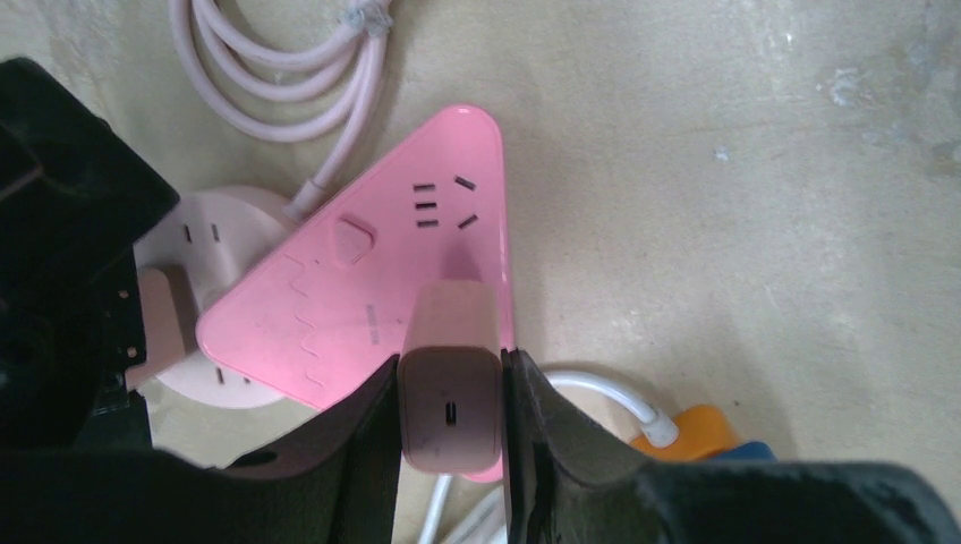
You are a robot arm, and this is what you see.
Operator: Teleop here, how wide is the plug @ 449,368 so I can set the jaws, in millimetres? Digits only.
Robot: 26
